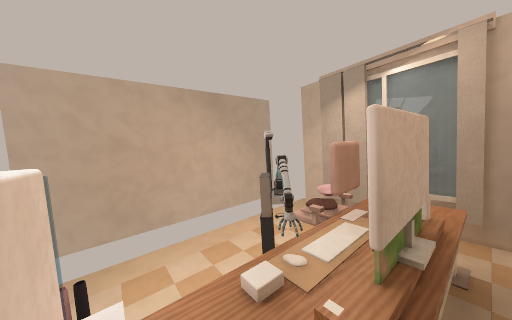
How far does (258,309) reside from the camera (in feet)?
3.36

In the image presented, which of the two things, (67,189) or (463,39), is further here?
(67,189)

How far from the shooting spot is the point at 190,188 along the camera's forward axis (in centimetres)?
450.1

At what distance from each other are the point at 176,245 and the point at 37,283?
311.6 cm

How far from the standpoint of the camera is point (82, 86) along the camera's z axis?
329.1cm

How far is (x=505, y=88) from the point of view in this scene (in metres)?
2.42

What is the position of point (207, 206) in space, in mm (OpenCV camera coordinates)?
(-1238, 1187, 4779)

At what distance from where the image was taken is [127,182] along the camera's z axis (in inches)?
146.42

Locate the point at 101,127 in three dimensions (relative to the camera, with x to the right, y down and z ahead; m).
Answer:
(-2.854, -0.600, 3.459)

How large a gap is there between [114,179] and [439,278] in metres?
4.57

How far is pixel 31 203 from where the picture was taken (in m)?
0.53

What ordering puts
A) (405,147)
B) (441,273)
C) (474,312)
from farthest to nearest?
1. (474,312)
2. (441,273)
3. (405,147)

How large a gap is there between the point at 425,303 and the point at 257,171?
4.88m

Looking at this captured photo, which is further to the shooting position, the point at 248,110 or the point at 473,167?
the point at 248,110

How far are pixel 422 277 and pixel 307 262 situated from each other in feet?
2.29

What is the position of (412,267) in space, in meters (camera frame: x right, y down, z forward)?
(0.932, 0.640, 1.115)

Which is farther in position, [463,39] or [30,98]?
[30,98]

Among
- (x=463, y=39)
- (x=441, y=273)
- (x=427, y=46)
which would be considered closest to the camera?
(x=441, y=273)

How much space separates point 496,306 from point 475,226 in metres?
1.43

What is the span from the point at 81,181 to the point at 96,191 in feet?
0.93

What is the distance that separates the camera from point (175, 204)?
4292 mm

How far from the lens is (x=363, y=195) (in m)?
3.74

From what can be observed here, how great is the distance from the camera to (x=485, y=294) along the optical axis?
1.88m
